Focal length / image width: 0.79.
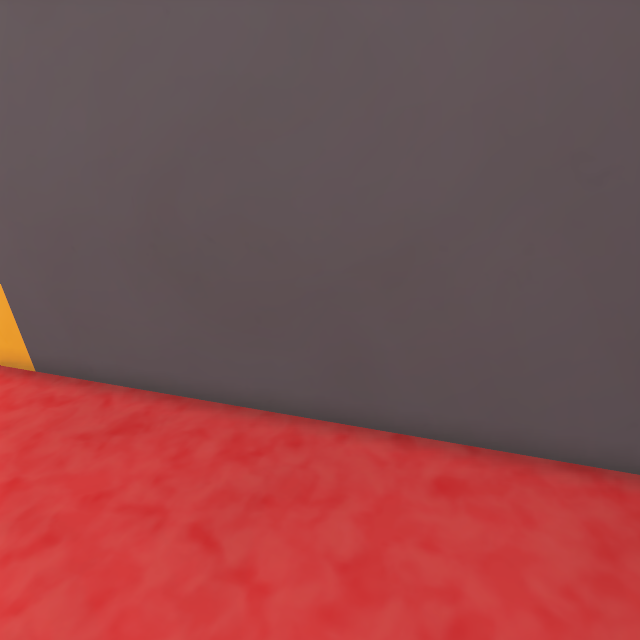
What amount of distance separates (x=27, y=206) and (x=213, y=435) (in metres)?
0.427

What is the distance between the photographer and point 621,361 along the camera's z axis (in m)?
0.538

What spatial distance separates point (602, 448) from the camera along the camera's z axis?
59.2 cm

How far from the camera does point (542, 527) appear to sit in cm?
53.9

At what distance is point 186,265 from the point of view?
68.4cm

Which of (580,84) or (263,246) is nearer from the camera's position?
(580,84)

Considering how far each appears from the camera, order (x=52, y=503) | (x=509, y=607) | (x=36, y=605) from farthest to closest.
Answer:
(x=52, y=503) → (x=36, y=605) → (x=509, y=607)

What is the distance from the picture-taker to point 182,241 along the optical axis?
2.190ft

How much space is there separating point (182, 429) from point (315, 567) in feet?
1.002

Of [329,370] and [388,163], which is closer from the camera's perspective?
[388,163]

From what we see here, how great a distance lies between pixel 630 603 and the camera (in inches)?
18.10

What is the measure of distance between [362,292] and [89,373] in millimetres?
526

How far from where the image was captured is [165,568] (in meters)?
0.531

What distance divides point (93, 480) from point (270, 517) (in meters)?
0.248

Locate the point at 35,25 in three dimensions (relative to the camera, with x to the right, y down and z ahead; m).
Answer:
(-0.334, -0.346, 0.598)

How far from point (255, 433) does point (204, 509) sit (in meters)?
0.139

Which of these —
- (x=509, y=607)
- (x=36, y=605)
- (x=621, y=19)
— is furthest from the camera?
(x=36, y=605)

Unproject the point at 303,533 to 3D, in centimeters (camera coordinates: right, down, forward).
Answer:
(-1.8, 23.3, 55.6)

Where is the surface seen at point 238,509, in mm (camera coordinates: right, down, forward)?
(-95, 221, 594)

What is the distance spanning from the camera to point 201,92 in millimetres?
564

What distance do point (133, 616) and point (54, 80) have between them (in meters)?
0.611

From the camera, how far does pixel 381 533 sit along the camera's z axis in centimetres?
54.8

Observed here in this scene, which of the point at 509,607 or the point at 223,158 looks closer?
the point at 509,607
